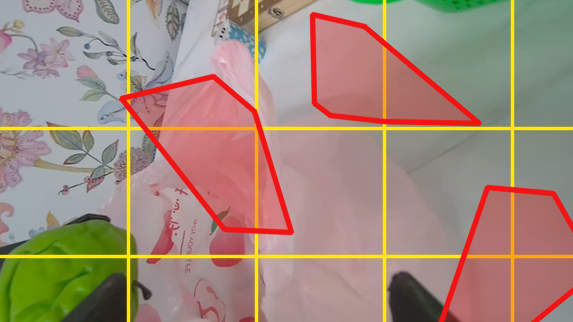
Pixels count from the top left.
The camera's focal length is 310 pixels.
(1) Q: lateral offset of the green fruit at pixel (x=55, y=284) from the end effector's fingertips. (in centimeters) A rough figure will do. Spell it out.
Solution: left by nine centimetres
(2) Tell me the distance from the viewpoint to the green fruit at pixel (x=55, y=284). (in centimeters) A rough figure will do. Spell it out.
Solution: fifteen centimetres
